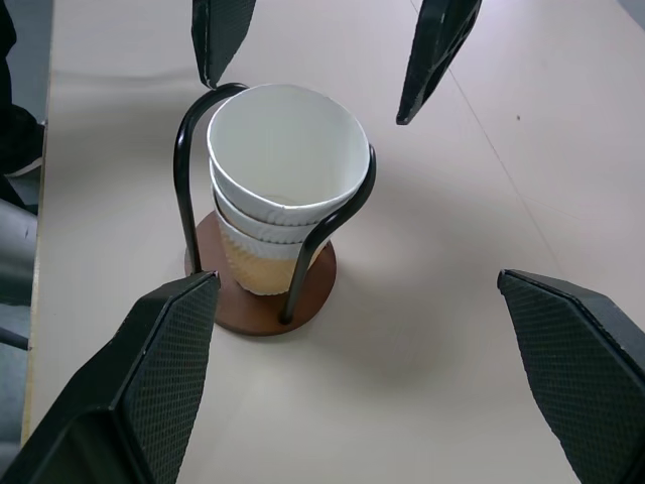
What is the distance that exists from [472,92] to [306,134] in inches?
12.04

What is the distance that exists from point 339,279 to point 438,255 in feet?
0.286

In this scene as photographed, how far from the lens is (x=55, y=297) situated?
0.804ft

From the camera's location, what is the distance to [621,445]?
63 mm

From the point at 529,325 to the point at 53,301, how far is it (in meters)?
0.262

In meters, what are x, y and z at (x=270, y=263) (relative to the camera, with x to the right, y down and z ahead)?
(-0.024, 0.011, 0.208)

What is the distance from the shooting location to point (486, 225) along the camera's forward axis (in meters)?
0.343

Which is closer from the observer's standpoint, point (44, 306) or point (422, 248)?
point (44, 306)

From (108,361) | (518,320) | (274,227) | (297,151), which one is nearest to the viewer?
(108,361)

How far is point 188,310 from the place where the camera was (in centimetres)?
8.1

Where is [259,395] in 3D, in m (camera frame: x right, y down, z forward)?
(-0.035, 0.095, 0.244)

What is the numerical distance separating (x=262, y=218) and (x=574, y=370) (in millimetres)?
122

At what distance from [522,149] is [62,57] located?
43.7 cm

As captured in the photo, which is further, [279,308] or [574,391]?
[279,308]

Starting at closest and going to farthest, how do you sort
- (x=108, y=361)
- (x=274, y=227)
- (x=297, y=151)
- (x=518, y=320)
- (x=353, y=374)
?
1. (x=108, y=361)
2. (x=518, y=320)
3. (x=274, y=227)
4. (x=297, y=151)
5. (x=353, y=374)

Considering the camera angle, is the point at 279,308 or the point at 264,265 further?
the point at 279,308

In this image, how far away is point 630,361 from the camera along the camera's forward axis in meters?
0.062

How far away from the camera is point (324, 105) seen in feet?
0.619

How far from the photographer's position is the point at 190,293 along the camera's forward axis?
0.083 metres

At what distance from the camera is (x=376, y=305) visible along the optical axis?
287 mm

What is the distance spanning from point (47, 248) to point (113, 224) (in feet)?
0.139

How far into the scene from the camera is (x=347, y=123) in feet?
0.611

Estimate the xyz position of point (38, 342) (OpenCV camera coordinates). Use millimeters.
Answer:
(-163, 59, 231)
